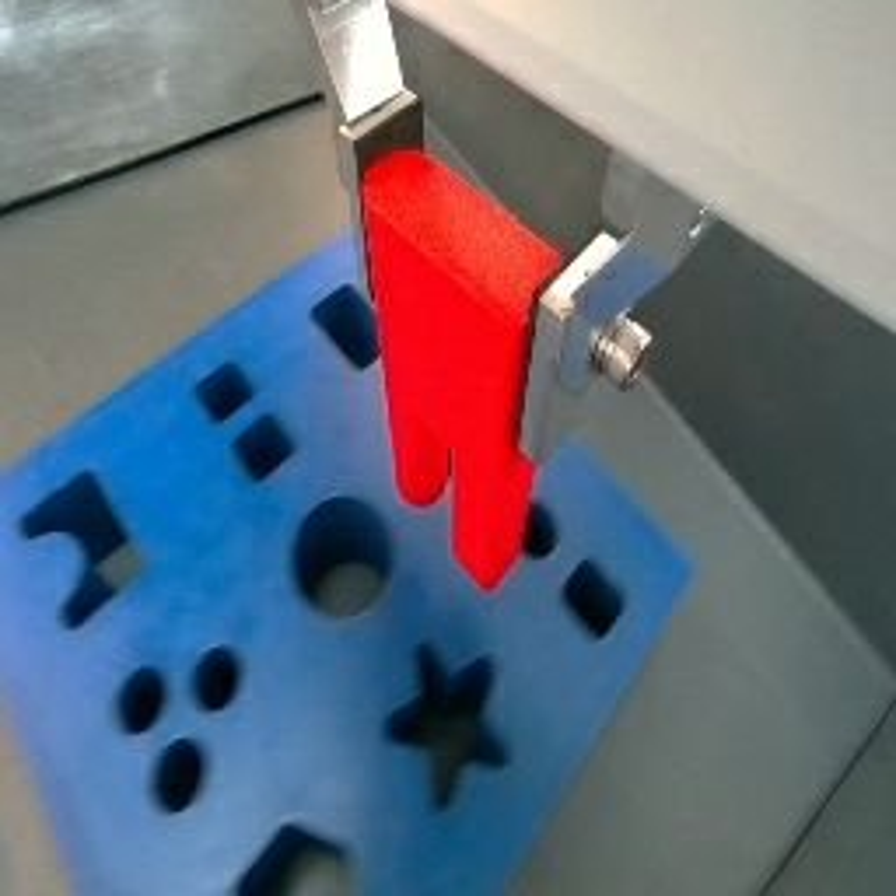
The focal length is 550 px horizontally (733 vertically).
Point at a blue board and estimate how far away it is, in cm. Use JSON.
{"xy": [232, 649], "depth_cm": 20.9}
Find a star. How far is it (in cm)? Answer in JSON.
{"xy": [442, 719], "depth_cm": 25.0}
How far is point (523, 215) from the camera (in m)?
0.405
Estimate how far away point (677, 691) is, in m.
0.264
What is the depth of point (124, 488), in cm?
23.5
